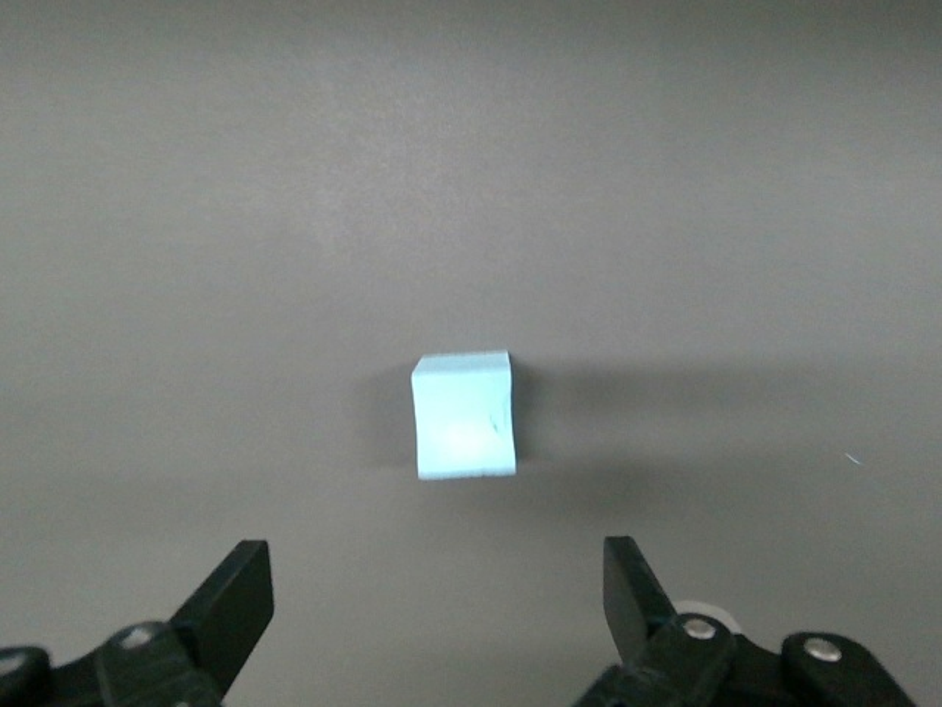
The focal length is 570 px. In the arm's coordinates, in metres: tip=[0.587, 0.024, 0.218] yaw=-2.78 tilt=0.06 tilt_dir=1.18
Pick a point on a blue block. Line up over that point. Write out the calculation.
Blue block: at (459, 389)
Spot straight below the gripper: (469, 431)
Offset right in the image ~ -0.005 m
Offset up in the image ~ 0.024 m
Image right, in the arm's axes = (cos(yaw), sin(yaw)) = (cos(-2.78), sin(-2.78)) = (-0.935, -0.354)
Image up, in the arm's axes = (-sin(yaw), cos(yaw)) = (0.354, -0.935)
Move = offset right * image right + offset up * image up = -0.005 * (-0.935, -0.354) + 0.024 * (0.354, -0.935) = (0.013, -0.021) m
Target = tip + move = (0.587, 0.024) + (0.013, -0.021) = (0.600, 0.003) m
Length of the move = sqrt(0.013**2 + (-0.021)**2) = 0.025 m
Lined up before the move (within 0.02 m)? 0.025 >= 0.02, so no
